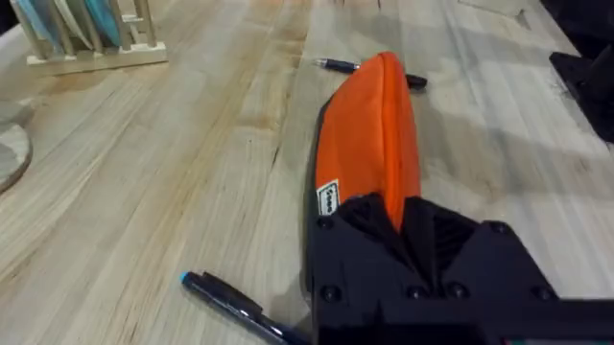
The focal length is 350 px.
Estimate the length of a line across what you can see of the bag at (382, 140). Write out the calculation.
Real size ≈ 7.4 cm
Edge pixels: (318, 144), (417, 139)
Size in the image = √((417 − 318)² + (144 − 139)²) = 99 px
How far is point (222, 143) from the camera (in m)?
0.32
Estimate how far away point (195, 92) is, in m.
0.36
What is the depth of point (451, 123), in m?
0.40
